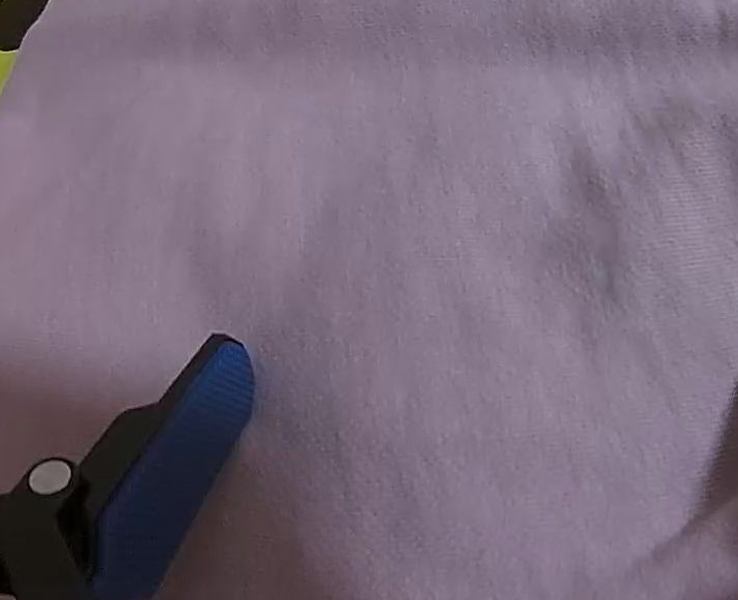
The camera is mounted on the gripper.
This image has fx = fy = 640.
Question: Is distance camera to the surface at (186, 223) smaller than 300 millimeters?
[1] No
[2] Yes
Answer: 2

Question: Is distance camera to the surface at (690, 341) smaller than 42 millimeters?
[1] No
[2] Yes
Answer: 1

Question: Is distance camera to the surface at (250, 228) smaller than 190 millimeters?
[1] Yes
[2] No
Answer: 1

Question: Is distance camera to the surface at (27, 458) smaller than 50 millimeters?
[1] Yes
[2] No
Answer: 2

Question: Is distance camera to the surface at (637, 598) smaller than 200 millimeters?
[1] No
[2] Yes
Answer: 2

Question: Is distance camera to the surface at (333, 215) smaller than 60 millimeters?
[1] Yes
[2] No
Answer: 2

